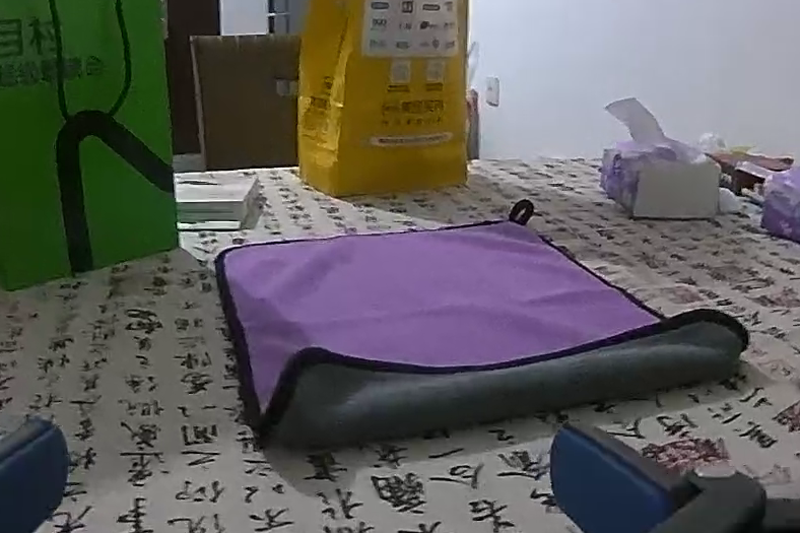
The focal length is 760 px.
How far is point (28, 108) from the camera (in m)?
0.560
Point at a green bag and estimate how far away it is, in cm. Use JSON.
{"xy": [72, 103], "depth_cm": 58.4}
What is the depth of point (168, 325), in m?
0.507
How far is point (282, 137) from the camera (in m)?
1.566
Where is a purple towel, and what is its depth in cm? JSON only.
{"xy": [417, 301], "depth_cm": 53.0}
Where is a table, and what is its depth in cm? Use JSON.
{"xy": [133, 428], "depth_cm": 37.5}
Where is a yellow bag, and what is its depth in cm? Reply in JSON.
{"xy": [387, 62], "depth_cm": 80.3}
